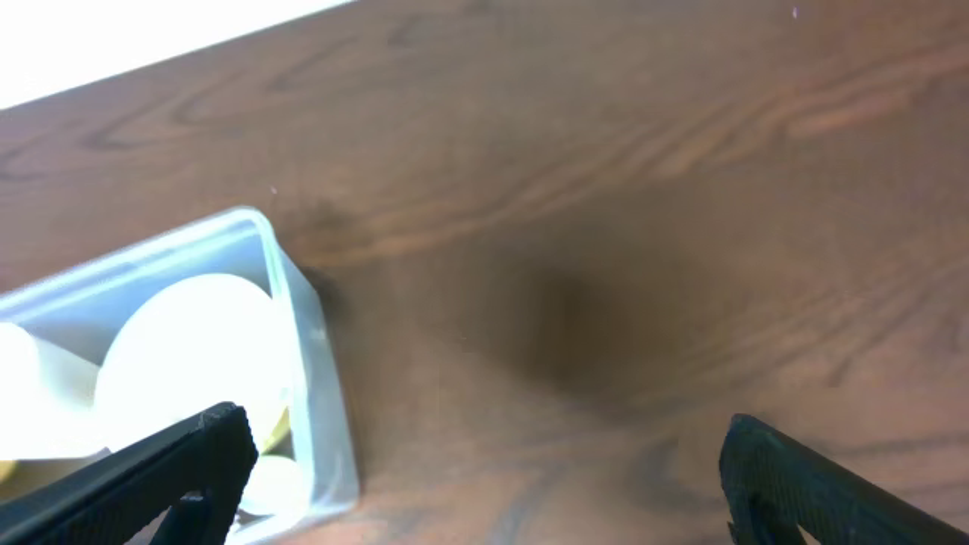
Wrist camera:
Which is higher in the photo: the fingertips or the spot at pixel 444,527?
the fingertips
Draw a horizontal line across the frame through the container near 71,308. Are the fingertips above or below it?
below
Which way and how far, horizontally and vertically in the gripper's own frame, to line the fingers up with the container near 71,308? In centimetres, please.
left by 25.6 / down by 7.6
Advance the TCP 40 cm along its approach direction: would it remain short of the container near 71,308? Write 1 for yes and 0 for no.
0
